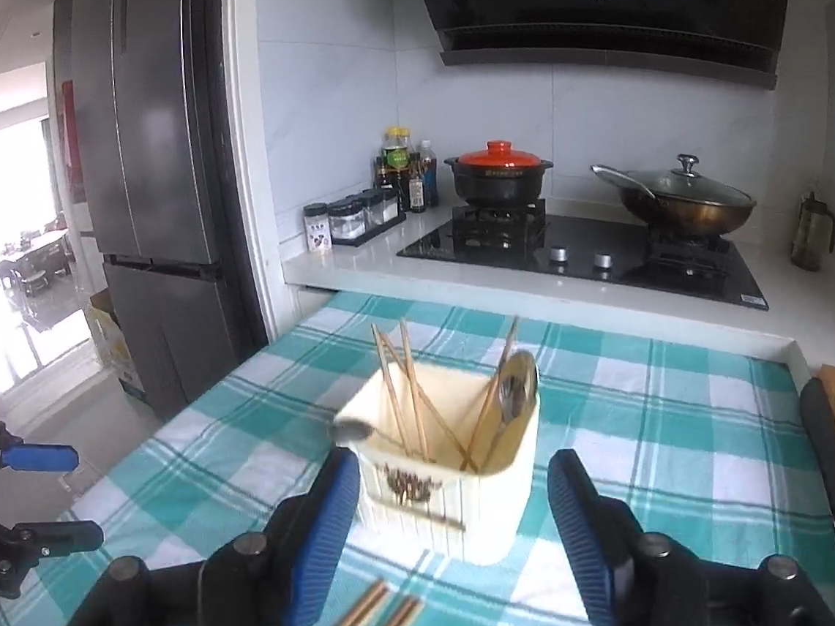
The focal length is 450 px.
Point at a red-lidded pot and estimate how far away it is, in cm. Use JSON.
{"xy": [501, 175], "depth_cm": 92.4}
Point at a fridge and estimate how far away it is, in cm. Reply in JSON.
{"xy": [156, 156], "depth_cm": 91.5}
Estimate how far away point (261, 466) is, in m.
0.498
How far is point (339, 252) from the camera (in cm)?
99.7
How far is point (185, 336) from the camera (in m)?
1.200
